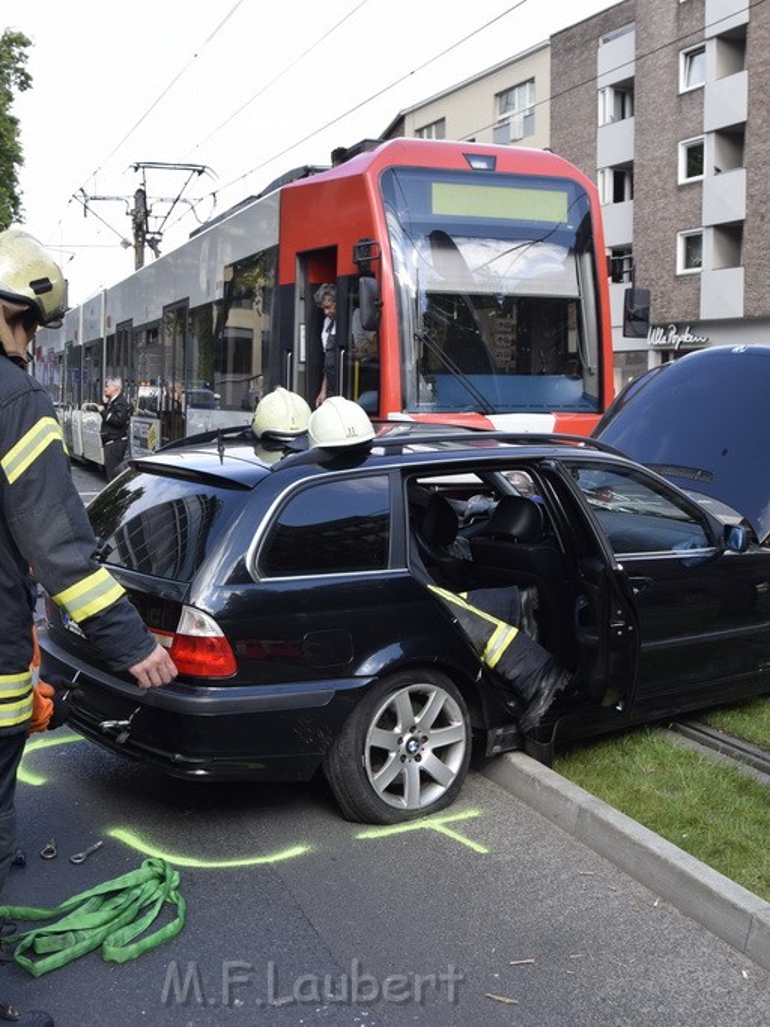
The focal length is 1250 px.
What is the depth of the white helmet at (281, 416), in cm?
602.3
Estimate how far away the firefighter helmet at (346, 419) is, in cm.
506.6
